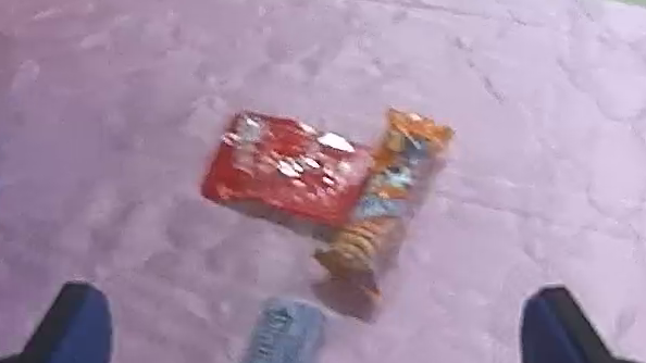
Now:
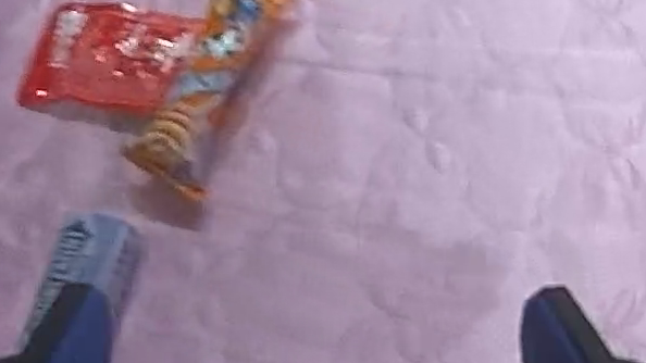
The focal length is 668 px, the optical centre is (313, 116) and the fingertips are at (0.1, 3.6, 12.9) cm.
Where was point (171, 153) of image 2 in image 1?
[358, 261]
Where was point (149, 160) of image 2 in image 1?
[338, 264]
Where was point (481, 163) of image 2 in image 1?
[580, 288]
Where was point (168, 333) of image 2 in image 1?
out of view
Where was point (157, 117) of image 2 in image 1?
[345, 231]
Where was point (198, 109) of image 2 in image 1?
[381, 228]
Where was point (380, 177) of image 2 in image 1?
[507, 292]
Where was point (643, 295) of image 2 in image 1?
out of view
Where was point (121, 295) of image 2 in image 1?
out of view
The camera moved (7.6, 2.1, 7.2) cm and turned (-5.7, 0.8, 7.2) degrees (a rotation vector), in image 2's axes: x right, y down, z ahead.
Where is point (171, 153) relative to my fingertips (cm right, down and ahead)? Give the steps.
Same point in image 1: (358, 261)
Lens distortion: small
Corrected for the turn = (358, 261) rotated by (5.7, -0.8, -7.2) degrees = (361, 187)
Parallax in x = 361 − 171 = 190 px
Pixels from centre = 361 − 313 = 48 px
Depth = (focal length × move right − pixels from centre × move ahead) / parallax = (668 × 7.6 − 48 × 7.2) / 190 = (5076.8 − 345.6) / 190 = 4731.2 / 190 = 24.9 cm
Right of the camera = (x − centre x) × depth / focal length = (171 − 313) × 24.9 / 668 = -5.3 cm
Down from the camera = (y − centre y) × depth / focal length = (153 − 116) × 24.9 / 668 = 1.4 cm
From the fingertips = (right, down, depth) − fingertips = (-5.3, 1.4, 24.9) − (0.1, 3.6, 12.9) = (-5.4, -2.2, 12.0) cm
Between the fingers? no
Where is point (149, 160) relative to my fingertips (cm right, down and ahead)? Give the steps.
Same point in image 1: (338, 264)
Lens distortion: small
Corrected for the turn = (338, 264) rotated by (5.7, -0.8, -7.2) degrees = (342, 192)
Parallax in x = 342 − 149 = 193 px
Pixels from centre = 342 − 313 = 29 px
Depth = (focal length × move right − pixels from centre × move ahead) / parallax = (668 × 7.6 − 29 × 7.2) / 193 = (5076.8 − 208.8) / 193 = 4868 / 193 = 25.2 cm
Right of the camera = (x − centre x) × depth / focal length = (149 − 313) × 25.2 / 668 = -6.2 cm
Down from the camera = (y − centre y) × depth / focal length = (160 − 116) × 25.2 / 668 = 1.7 cm
From the fingertips = (right, down, depth) − fingertips = (-6.2, 1.7, 25.2) − (0.1, 3.6, 12.9) = (-6.3, -1.9, 12.3) cm
Between the fingers? no
